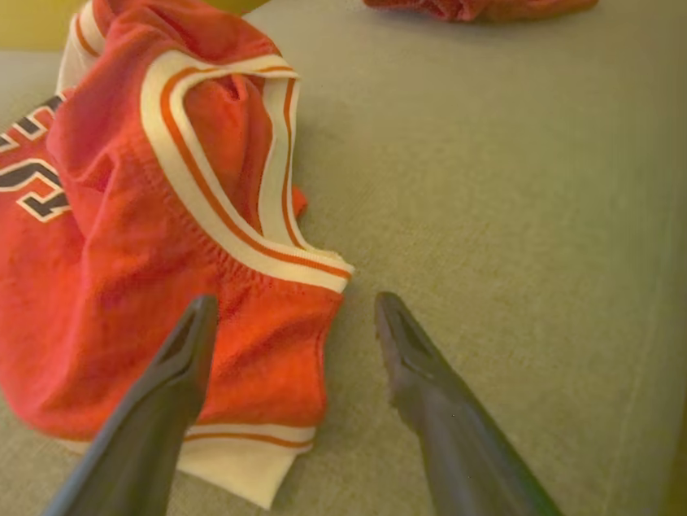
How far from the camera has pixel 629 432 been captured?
6.31 inches

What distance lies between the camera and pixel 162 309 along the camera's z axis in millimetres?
132

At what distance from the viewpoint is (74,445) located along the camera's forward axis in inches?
5.39

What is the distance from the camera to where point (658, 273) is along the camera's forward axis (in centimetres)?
20.9

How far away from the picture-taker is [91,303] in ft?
0.393

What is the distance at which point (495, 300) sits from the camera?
7.54 inches

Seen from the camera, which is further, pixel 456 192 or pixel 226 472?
pixel 456 192

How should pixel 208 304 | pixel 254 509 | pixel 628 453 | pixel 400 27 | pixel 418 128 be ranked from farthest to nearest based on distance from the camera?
pixel 400 27, pixel 418 128, pixel 628 453, pixel 254 509, pixel 208 304

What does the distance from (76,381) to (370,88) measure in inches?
11.31

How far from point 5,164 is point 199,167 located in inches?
3.92

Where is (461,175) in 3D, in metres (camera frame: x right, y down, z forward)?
(0.069, -0.049, 0.246)

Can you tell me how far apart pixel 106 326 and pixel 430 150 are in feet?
0.696

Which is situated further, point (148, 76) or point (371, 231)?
point (371, 231)

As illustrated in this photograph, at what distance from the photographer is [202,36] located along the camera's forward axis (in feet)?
0.637

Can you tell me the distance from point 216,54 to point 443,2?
20.2 cm

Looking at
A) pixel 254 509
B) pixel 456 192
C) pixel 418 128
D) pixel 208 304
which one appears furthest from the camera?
pixel 418 128

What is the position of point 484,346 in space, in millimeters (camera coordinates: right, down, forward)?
(60, 38, 177)

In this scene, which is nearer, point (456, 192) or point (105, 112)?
point (105, 112)

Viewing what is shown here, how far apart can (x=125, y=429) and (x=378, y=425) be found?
107mm

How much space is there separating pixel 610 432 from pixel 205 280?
16.4 cm

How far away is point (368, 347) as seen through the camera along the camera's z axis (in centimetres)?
17.2

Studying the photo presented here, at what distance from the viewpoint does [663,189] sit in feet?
0.813

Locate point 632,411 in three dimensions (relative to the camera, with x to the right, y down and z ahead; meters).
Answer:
(0.114, 0.061, 0.165)
